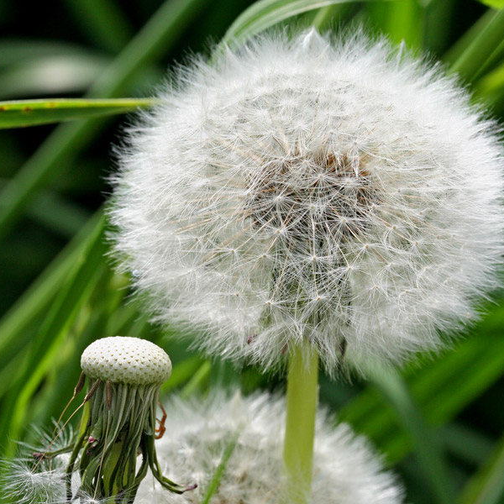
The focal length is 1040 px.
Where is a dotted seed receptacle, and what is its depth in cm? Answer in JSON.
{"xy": [126, 361], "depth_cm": 11.5}
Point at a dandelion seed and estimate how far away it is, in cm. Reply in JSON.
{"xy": [316, 199], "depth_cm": 13.2}
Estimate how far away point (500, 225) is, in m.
0.134
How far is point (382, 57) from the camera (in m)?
0.147
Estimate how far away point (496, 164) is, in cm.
13.7
